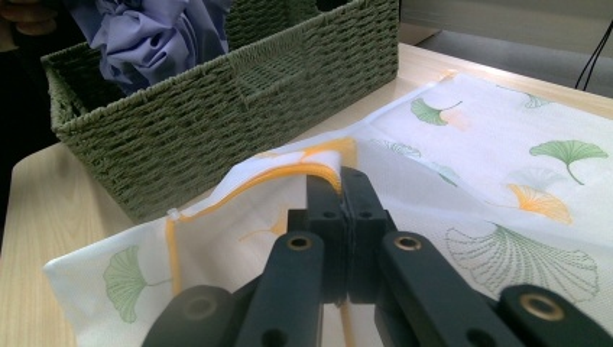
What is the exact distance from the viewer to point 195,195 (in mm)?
331

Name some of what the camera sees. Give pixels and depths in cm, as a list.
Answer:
- basket (239,93): 30.8 cm
- bag (506,158): 29.3 cm

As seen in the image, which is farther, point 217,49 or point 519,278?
point 217,49

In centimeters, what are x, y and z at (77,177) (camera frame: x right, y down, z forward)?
(-29.6, 0.5, 40.4)

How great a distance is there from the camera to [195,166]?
0.316m

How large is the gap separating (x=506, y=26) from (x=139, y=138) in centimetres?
154.6

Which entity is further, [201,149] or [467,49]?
[467,49]

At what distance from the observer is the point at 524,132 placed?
1.028 feet

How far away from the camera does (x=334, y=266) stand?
0.081 m

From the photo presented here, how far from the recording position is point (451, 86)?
396 mm

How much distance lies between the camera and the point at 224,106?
0.306 meters

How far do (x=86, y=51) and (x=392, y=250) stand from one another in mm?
510

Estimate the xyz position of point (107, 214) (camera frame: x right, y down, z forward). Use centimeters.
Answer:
(-21.4, 4.5, 33.7)

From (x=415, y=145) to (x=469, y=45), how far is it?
1.417 m

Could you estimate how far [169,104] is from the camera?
27.4 cm

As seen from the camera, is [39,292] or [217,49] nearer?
[39,292]

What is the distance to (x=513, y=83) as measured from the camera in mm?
378

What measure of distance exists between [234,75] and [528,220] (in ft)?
0.911
